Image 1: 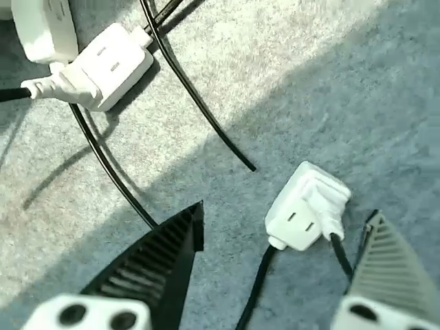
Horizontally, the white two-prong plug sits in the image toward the right.
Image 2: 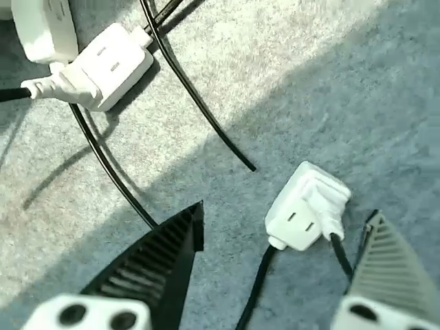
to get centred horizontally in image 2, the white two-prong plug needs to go left.
